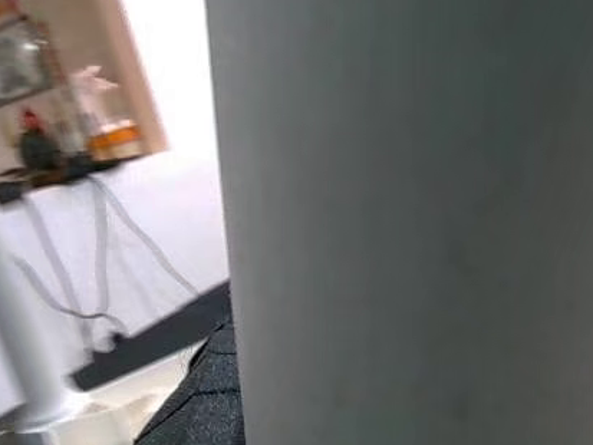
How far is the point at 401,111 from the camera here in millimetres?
44

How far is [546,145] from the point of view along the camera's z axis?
0.139ft

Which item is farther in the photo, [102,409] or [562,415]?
[102,409]

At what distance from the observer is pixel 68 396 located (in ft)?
1.53

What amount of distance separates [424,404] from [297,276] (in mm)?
16

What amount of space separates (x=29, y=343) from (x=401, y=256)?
1.742 ft

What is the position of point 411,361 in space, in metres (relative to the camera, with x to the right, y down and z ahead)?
(0.010, 0.012, 0.050)

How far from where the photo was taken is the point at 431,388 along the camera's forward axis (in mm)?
51

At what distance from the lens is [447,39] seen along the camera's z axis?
4.1cm

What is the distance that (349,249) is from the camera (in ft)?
0.16

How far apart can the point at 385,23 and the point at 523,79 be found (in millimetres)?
11

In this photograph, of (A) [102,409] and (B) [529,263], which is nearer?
(B) [529,263]

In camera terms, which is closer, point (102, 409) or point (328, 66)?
point (328, 66)

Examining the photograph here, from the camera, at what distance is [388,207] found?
0.05 m

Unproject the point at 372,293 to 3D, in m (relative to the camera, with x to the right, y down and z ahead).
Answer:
(0.007, 0.006, 0.049)

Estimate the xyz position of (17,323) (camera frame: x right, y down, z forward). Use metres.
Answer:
(-0.238, 0.087, 0.509)

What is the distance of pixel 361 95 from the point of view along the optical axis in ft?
0.15

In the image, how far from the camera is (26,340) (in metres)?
0.51

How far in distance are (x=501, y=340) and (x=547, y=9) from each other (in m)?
0.03

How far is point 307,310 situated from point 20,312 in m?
0.52
